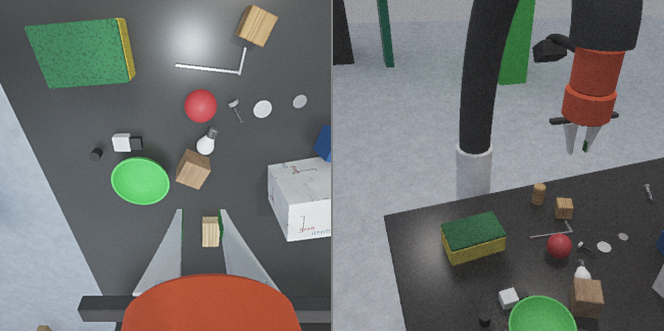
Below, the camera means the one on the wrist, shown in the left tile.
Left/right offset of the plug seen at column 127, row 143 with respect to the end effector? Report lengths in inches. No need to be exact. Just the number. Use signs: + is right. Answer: -4
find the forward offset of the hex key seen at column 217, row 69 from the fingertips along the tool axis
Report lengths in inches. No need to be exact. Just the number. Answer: 8
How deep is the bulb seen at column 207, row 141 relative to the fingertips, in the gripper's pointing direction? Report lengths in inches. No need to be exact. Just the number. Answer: 8
